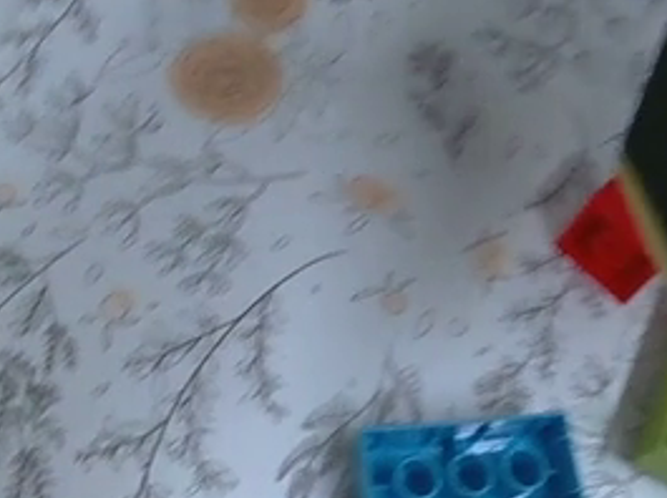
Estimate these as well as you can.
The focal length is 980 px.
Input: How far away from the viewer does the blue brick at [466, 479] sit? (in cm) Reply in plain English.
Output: It's roughly 28.7 centimeters from the lens.
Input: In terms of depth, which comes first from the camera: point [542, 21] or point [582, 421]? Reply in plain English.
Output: Point [582, 421] is closer to the camera.
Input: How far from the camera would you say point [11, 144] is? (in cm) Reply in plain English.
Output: It's roughly 33.0 centimeters from the lens.
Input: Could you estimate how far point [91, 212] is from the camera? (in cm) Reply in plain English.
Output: Looks like 32.3 centimeters.
